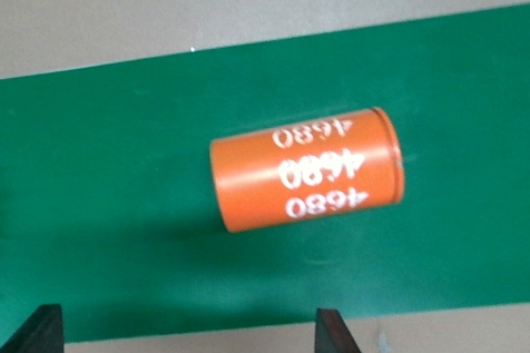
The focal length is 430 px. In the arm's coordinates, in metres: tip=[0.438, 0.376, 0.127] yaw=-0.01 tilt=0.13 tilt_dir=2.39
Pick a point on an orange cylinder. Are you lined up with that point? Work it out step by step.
Orange cylinder: pixel (333, 165)
Spot straight below the gripper: (211, 272)
Gap right in the picture ≈ 0.056 m
Gap up in the picture ≈ 0.058 m
Picture right, in the arm's axes = (cos(yaw), sin(yaw)) = (cos(-0.01), sin(-0.01)) = (1.000, -0.010)
Picture up, in the arm's axes = (-sin(yaw), cos(yaw)) = (0.010, 1.000)
Move = gap right × picture right + gap up × picture up = 0.056 × (1.000, -0.010) + 0.058 × (0.010, 1.000) = (0.057, 0.057) m
New position = tip + move = (0.438, 0.376) + (0.057, 0.057) = (0.495, 0.433) m
Length of the move = √(0.057² + 0.057²) = 0.081 m
Lined up (within 0.02 m)? 0.081 ≥ 0.02, so no
